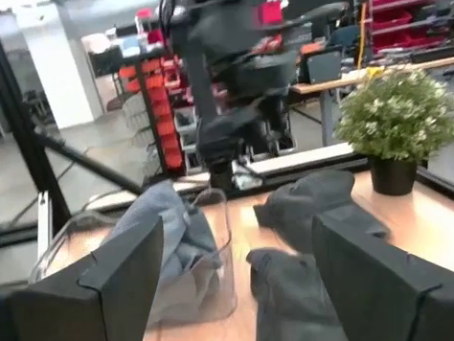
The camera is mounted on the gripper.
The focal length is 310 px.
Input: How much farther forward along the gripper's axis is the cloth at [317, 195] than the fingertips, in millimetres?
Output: It's 362 millimetres.
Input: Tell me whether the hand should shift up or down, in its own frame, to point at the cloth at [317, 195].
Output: It's down in the gripper's frame.
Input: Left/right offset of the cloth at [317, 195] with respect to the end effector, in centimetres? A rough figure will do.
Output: For the cloth at [317, 195]: 17 centimetres right.
